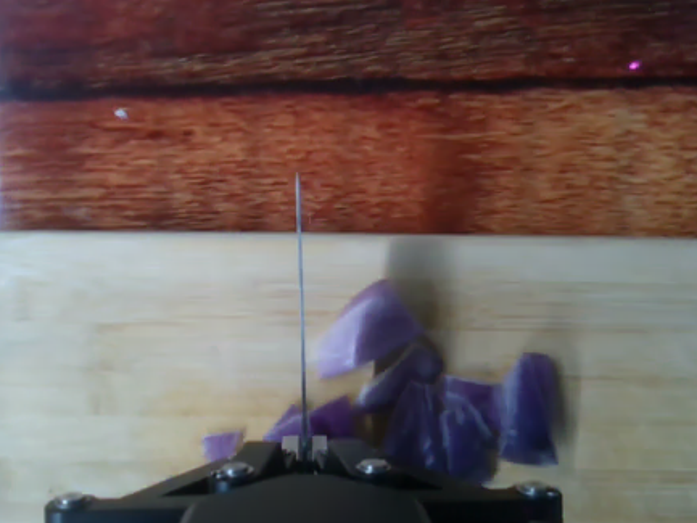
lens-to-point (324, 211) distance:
321 millimeters
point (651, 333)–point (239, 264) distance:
175 millimeters
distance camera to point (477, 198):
321 millimeters
